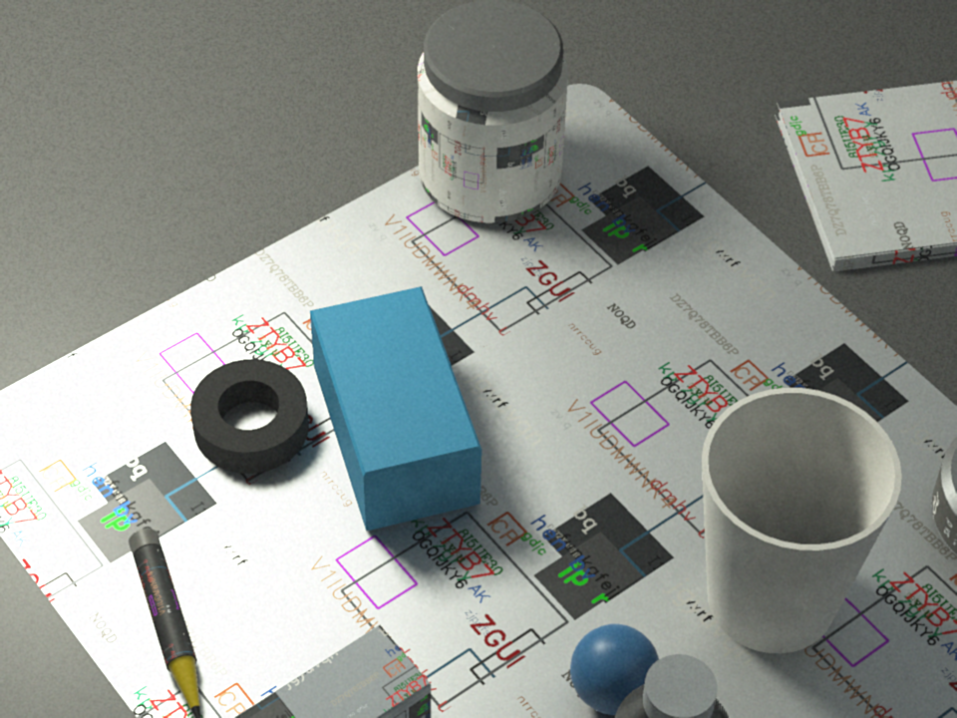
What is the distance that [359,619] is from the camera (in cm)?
106.0

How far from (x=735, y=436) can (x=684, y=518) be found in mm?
96

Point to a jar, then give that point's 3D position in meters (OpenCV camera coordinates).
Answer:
(491, 111), at (0.007, -0.133, 1.151)

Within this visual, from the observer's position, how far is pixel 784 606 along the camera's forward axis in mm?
1006

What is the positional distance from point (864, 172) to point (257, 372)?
37.4 centimetres

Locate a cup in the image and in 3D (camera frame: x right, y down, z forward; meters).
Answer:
(795, 496), at (0.156, 0.067, 1.058)

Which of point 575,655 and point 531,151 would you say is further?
point 531,151

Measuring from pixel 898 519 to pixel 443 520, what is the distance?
233 mm

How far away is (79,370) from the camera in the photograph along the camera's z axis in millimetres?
1154

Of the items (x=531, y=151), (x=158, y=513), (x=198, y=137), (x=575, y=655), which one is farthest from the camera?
(x=198, y=137)

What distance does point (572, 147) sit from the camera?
4.141 feet

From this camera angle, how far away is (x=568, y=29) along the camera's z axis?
1.32 meters

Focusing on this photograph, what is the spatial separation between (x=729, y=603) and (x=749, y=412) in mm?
94

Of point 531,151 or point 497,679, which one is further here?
point 531,151

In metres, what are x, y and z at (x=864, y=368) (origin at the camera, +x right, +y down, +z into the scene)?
(0.209, 0.005, 1.163)

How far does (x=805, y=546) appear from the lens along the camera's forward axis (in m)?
0.96

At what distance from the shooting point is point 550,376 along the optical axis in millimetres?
1156

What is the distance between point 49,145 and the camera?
49.51 inches

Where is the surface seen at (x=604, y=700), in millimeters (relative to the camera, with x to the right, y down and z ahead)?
(59, 159, 1003)
